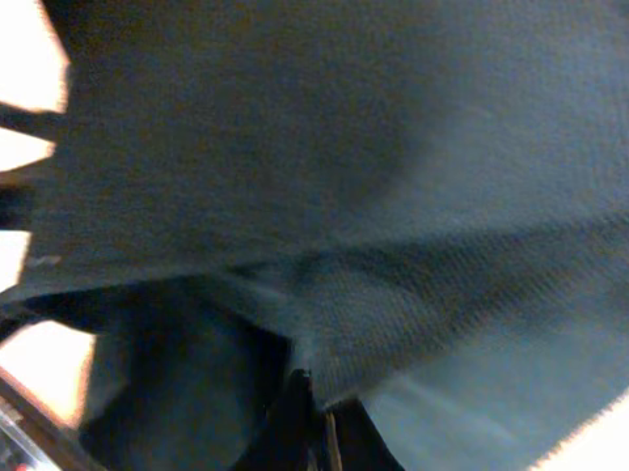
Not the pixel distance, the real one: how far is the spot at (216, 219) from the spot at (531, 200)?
around 92 mm

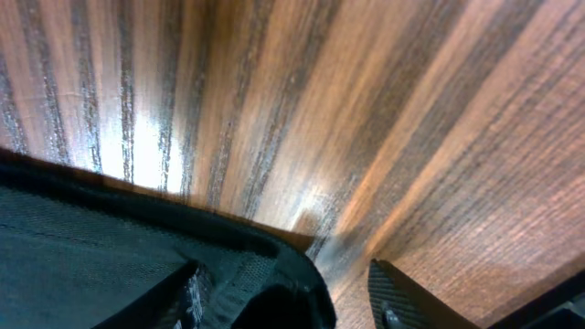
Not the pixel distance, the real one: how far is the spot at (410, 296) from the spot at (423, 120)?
around 40 mm

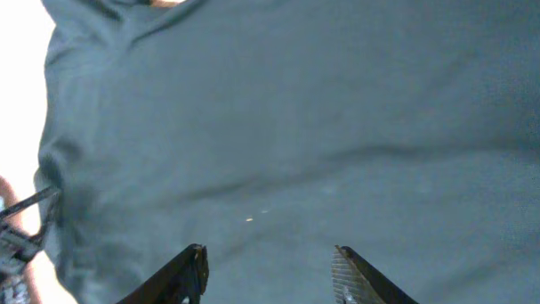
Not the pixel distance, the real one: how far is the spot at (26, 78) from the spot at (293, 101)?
around 380 mm

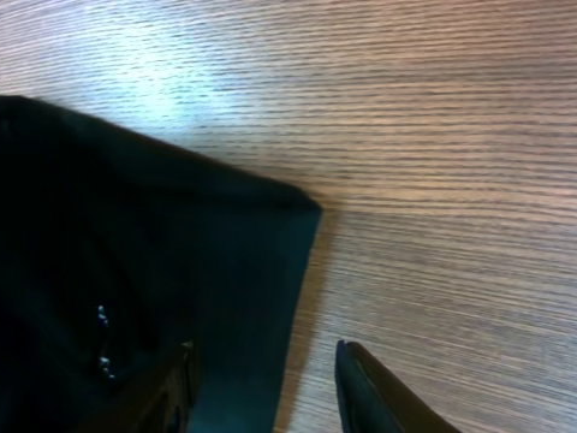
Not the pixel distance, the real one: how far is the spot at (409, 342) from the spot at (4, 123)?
around 249 mm

